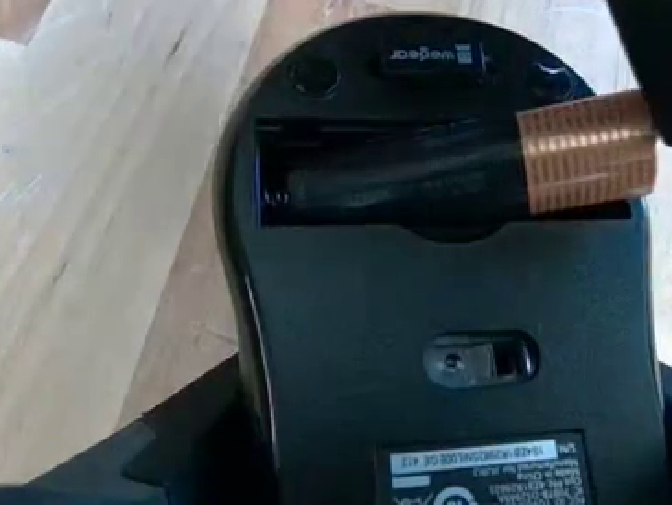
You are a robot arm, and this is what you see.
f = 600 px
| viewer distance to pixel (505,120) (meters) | 0.076 |
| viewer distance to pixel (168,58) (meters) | 0.118 |
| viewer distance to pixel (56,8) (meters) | 0.120 |
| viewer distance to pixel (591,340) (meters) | 0.071 |
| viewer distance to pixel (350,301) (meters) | 0.073 |
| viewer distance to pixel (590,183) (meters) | 0.074 |
